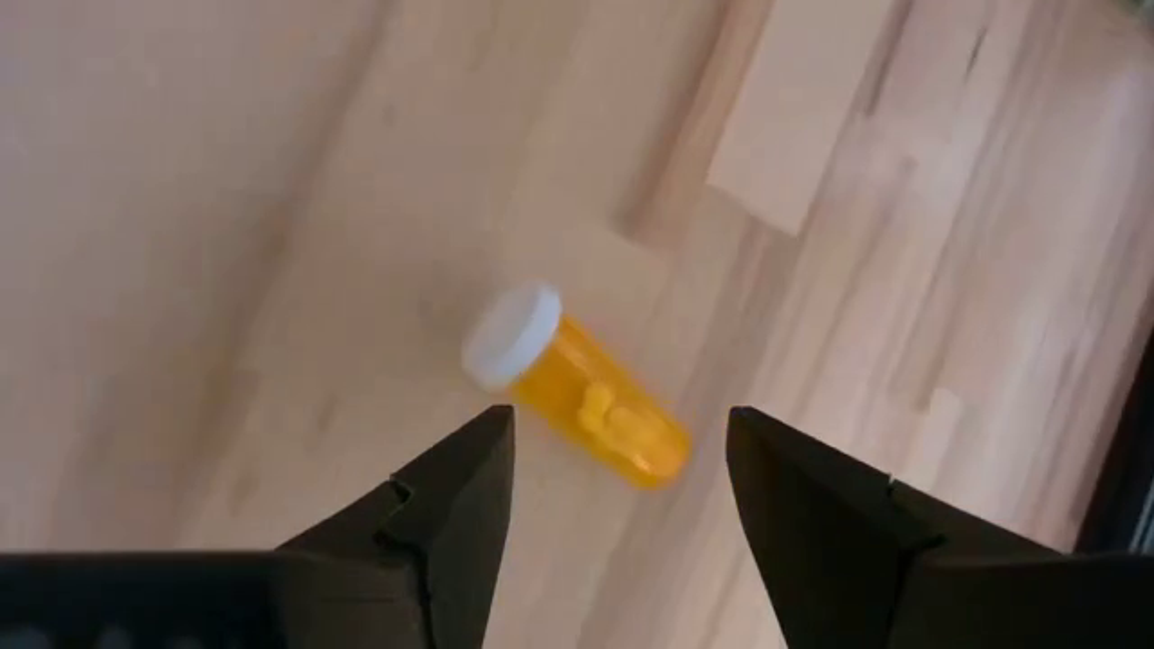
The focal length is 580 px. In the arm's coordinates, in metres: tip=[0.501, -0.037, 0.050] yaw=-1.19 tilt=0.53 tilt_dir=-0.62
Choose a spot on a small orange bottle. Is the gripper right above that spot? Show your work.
Small orange bottle: pixel (534, 359)
Going straight down, the gripper lands at: (550, 393)
Offset right in the image ≈ -0.007 m
Offset up in the image ≈ 0.010 m
Image right, in the arm's axes = (cos(yaw), sin(yaw)) = (cos(-1.19), sin(-1.19)) = (0.372, -0.928)
Image up, in the arm's axes = (-sin(yaw), cos(yaw)) = (0.928, 0.372)
Move = offset right * image right + offset up * image up = -0.007 * (0.372, -0.928) + 0.010 * (0.928, 0.372) = (0.007, 0.010) m
New position = tip + move = (0.501, -0.037) + (0.007, 0.010) = (0.508, -0.027) m
Length of the move = sqrt(0.007^2 + 0.010^2) = 0.012 m
Lined up (within 0.02 m)? 0.012 < 0.02, so yes
